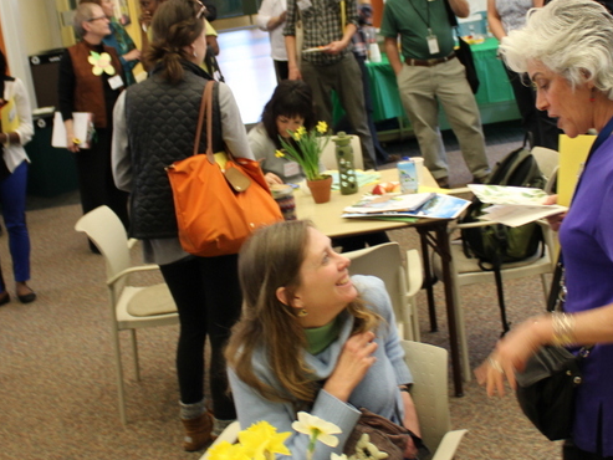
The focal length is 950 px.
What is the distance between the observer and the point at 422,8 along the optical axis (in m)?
5.64

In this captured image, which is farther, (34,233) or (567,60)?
(34,233)

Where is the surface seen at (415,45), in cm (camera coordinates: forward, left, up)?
(570, -66, 112)

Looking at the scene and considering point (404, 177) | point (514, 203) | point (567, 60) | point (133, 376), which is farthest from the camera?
point (133, 376)

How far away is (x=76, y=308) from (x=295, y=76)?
227 cm

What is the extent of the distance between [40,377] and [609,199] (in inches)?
132

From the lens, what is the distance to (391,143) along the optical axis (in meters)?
8.00

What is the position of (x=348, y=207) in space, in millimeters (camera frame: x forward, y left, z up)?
(3555, -157, 87)

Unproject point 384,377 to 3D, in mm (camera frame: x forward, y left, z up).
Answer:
(2092, -170, -317)

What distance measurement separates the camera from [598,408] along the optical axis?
5.85 feet

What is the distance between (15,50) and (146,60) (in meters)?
5.91

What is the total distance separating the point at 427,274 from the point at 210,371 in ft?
3.43

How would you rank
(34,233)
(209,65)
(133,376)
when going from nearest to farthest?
(133,376) < (209,65) < (34,233)

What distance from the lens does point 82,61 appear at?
5424 mm

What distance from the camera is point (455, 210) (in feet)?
10.9

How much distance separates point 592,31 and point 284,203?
1.97 metres

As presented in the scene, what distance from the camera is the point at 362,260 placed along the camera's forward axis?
120 inches

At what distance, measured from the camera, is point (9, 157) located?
202 inches

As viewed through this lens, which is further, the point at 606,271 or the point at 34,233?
the point at 34,233

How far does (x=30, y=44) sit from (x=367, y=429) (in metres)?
7.76

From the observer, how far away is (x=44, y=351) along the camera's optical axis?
4720 mm

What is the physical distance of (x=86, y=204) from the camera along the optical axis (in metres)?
5.90
